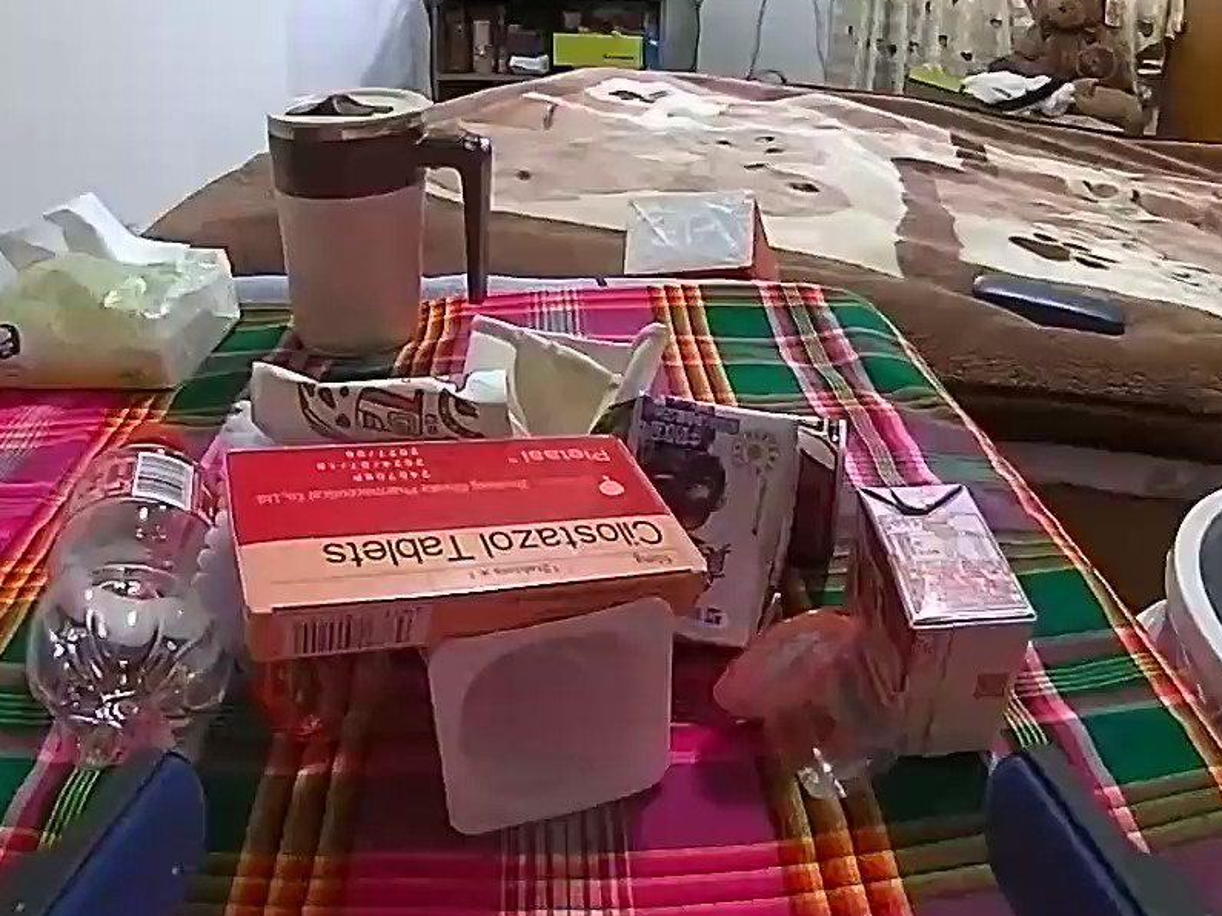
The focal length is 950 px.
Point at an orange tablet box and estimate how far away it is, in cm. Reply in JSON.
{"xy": [451, 547], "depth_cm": 21.3}
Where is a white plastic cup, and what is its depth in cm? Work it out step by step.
Position in the image: (551, 724)
Endpoints: (437, 742), (670, 691)
Apparent span = √((670 - 437)² + (742 - 691)²) = 239 px
Real span ≈ 6.1 cm
Depth = focal length · real span / apparent span = 950 · 6.1 / 239 = 24.2 cm
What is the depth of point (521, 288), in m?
0.570
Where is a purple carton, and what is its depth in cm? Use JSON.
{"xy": [712, 486], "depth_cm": 28.0}
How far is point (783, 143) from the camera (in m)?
1.320
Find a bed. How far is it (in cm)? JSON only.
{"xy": [1065, 225], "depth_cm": 109.0}
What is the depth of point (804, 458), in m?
0.314
